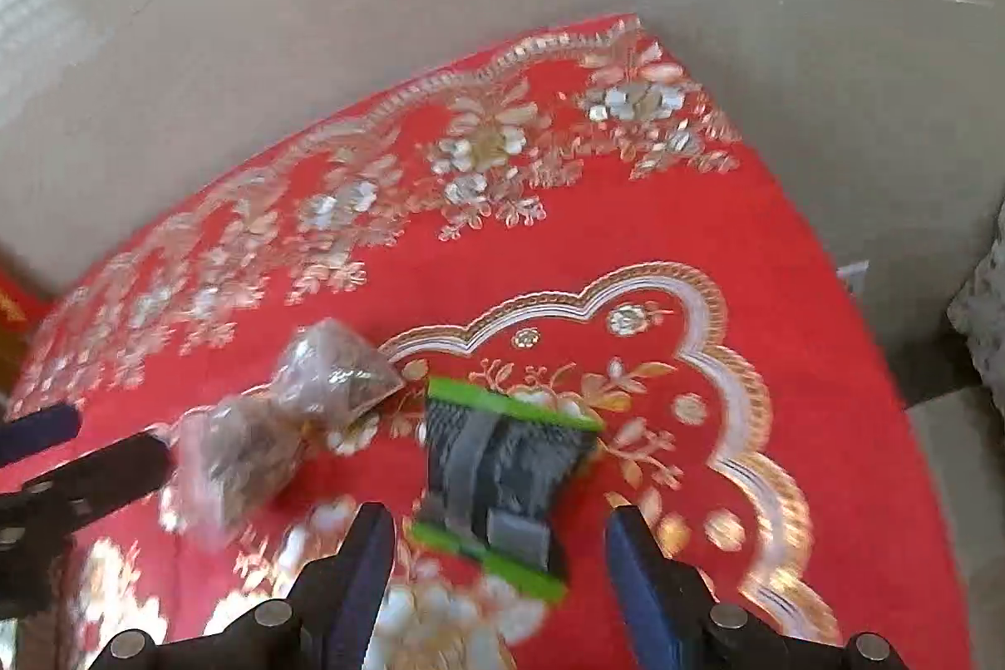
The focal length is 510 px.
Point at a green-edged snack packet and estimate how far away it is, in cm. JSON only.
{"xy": [504, 485], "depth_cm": 15.5}
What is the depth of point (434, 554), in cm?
18.3
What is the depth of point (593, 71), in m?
0.301
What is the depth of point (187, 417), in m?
0.274
